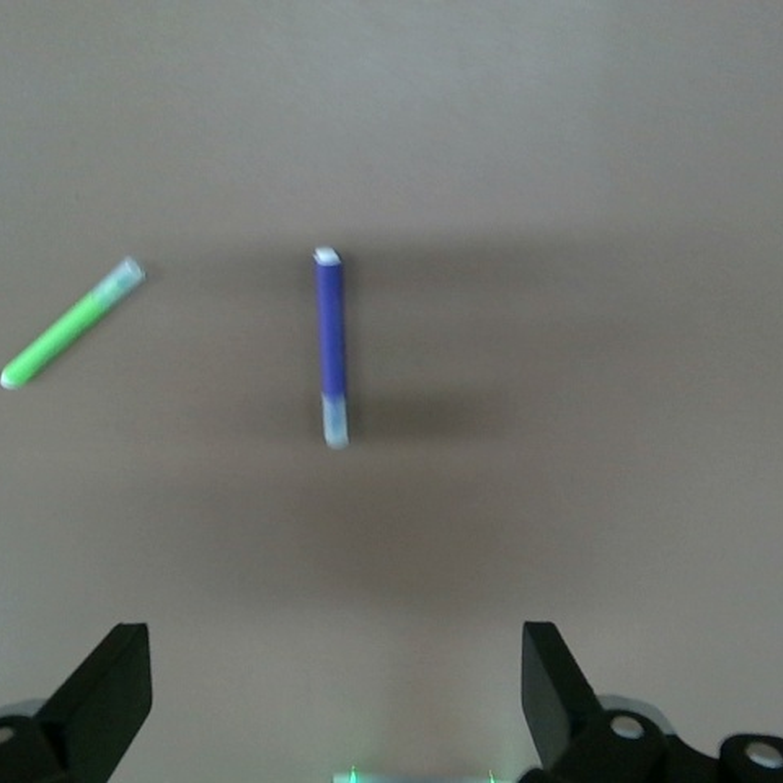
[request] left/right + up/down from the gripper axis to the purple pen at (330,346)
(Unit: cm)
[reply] 2.0 to the left / 7.4 up
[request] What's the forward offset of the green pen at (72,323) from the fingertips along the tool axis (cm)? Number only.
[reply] 25.9
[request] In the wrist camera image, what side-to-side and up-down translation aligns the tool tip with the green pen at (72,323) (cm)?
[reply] 19.1 to the left / 8.9 up
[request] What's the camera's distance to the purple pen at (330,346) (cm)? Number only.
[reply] 40.5
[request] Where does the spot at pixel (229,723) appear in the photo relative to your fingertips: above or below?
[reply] below
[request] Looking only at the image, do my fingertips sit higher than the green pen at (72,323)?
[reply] no
